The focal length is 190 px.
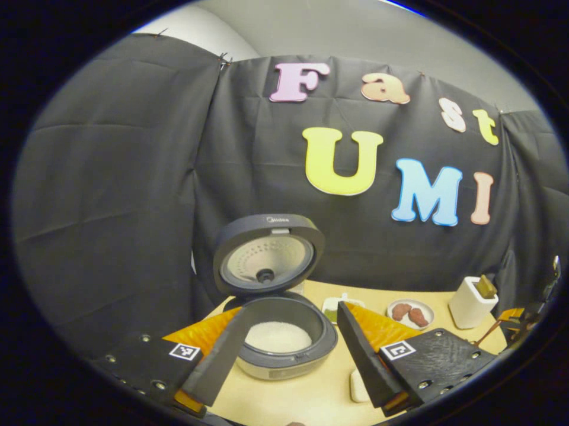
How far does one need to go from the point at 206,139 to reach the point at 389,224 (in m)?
1.035

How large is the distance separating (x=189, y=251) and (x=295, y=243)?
2.297 feet

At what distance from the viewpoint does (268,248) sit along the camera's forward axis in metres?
0.392

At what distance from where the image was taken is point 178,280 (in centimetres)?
77.8

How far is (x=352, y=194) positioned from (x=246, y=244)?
23.11 inches

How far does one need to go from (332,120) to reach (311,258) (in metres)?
0.698

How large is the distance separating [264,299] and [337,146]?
0.728 m

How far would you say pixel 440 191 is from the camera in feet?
2.193

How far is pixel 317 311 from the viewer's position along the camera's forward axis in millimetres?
402

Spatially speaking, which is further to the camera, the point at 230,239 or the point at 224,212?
the point at 224,212

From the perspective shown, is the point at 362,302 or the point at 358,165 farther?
the point at 358,165

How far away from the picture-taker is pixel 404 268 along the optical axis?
2.535ft

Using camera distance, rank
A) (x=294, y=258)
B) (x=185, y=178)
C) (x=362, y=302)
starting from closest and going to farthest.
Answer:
1. (x=294, y=258)
2. (x=362, y=302)
3. (x=185, y=178)

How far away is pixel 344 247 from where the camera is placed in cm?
83.2

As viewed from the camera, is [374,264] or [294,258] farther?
[374,264]

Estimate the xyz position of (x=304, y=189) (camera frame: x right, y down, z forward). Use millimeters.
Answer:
(90, -121, 829)

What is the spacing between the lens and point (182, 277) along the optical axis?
802 millimetres

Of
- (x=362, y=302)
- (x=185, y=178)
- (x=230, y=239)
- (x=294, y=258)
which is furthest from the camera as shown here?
(x=185, y=178)

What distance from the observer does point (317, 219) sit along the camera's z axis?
2.755ft

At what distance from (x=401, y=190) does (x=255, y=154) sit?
2.321 feet

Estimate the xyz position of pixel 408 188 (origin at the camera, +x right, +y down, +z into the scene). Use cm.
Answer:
(55.4, -13.1, 71.4)

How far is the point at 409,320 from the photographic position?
489 mm

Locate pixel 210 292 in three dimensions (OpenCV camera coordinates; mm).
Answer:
(-457, 546, 997)
